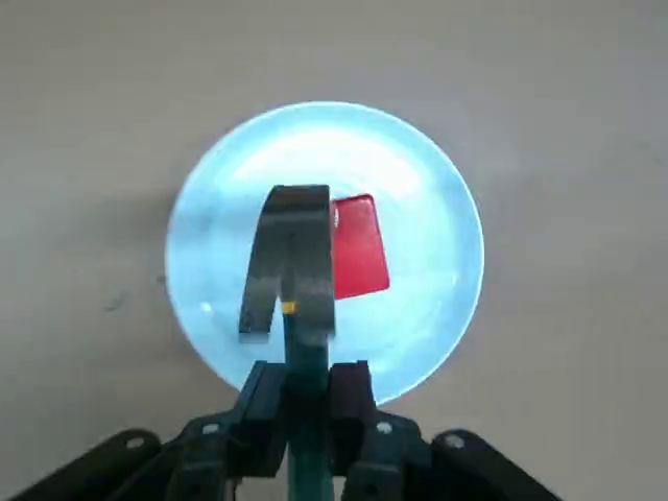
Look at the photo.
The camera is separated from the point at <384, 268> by 20.4 cm.
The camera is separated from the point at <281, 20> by 23.3 cm.
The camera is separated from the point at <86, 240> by 24.7 cm.
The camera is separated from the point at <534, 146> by 25.2 cm.
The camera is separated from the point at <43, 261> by 24.7 cm.
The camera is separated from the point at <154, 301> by 25.4 cm.
